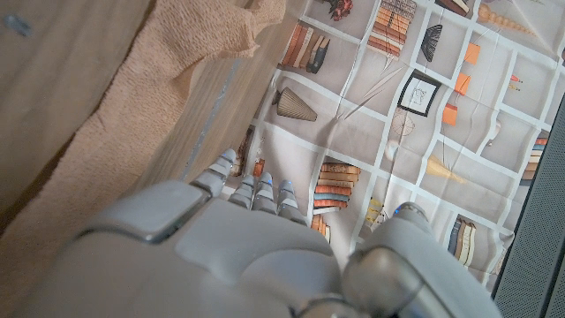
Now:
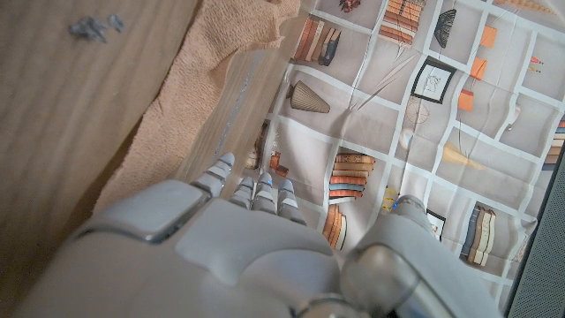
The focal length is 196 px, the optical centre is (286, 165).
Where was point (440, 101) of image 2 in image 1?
[425, 114]
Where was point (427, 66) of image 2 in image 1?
[414, 79]
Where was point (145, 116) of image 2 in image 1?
[78, 133]
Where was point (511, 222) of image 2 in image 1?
[490, 235]
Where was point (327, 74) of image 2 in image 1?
[314, 82]
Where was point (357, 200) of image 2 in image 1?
[342, 211]
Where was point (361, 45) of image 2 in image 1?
[350, 54]
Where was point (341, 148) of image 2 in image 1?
[327, 158]
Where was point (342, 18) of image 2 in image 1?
[332, 27]
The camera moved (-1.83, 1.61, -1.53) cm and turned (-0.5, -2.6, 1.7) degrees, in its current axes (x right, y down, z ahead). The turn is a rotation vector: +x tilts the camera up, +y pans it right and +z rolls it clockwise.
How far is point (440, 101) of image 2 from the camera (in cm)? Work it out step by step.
Match in image 1: (425, 114)
Lens distortion: small
Without the rotation = (425, 114) rotated by (0.5, 2.6, -1.7) degrees = (438, 106)
Disparity in y = 106 - 101 = 5 px, too small to triangulate
Estimated depth: about 57.9 cm
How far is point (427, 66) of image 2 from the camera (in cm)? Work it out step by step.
Match in image 1: (414, 79)
Lens distortion: small, but non-square pixels can throw off triangulation
Estimated depth: about 57.6 cm
